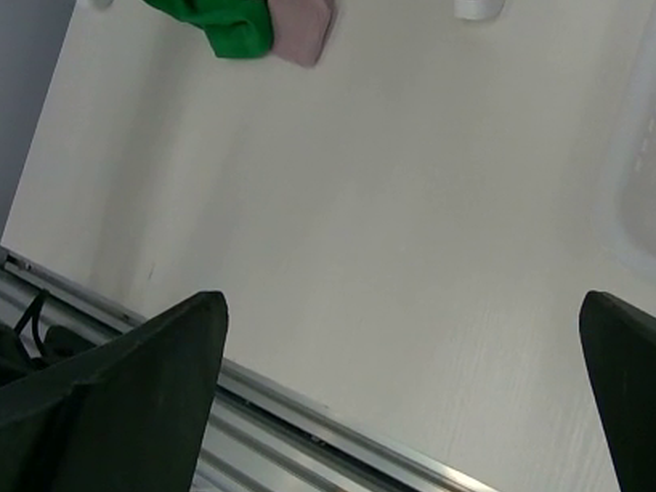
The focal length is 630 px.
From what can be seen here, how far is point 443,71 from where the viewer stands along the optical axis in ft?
1.530

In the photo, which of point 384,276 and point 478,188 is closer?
point 478,188

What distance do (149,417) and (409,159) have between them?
1.266 ft

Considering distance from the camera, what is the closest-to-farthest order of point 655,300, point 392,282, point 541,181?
point 655,300, point 541,181, point 392,282

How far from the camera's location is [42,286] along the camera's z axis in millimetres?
757

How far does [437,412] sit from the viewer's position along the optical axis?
43.3 centimetres

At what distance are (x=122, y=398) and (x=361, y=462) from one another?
1.300 feet

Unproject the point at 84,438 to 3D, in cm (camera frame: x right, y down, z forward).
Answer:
(-3.3, 2.6, 9.0)

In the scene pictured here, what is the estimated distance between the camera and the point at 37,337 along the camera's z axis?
2.365 ft

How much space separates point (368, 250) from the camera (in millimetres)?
485

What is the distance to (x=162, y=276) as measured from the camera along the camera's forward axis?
0.623 meters

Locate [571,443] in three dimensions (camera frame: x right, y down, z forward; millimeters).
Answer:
(150, 122, 375)

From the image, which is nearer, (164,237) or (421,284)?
(421,284)

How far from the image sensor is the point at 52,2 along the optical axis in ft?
2.686

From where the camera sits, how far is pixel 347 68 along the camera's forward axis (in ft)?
1.715

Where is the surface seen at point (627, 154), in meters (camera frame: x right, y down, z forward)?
(0.149, -0.045, 0.295)

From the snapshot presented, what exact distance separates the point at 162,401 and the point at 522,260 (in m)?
0.333

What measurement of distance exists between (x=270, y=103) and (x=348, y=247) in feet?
0.538

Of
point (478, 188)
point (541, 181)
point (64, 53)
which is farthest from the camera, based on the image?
point (64, 53)

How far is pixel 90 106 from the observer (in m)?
0.739

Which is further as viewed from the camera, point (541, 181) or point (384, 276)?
point (384, 276)

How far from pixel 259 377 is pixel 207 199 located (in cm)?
17.4

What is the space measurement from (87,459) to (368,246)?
401mm
